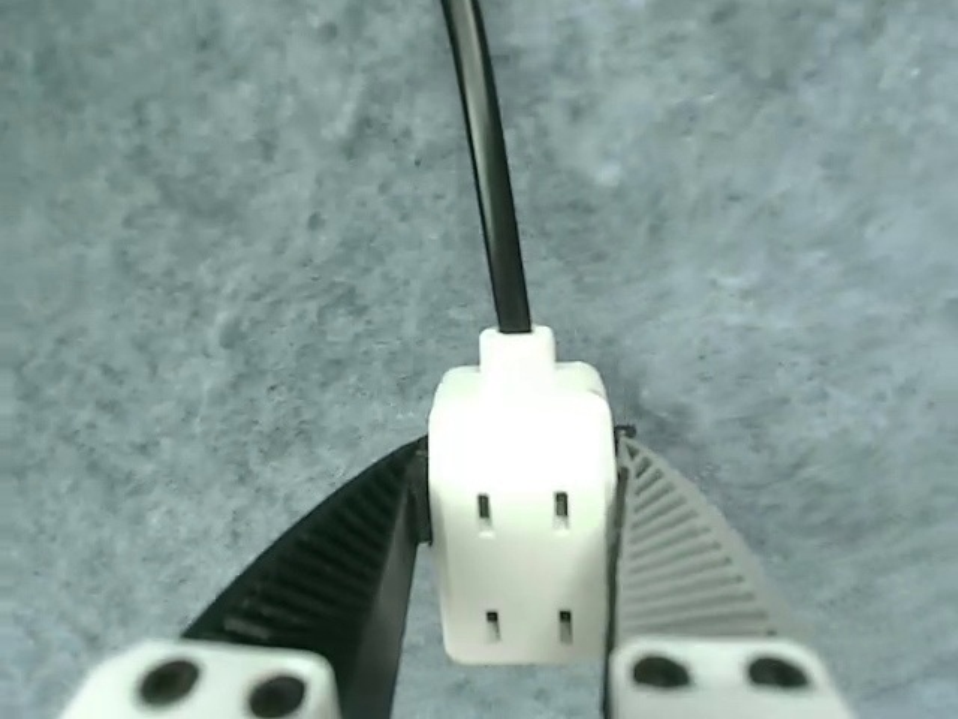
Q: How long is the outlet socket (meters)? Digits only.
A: 0.056
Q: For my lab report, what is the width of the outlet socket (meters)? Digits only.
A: 0.030
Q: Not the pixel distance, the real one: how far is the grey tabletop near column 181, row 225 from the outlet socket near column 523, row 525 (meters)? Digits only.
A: 0.080
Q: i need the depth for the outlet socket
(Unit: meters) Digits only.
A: 0.109
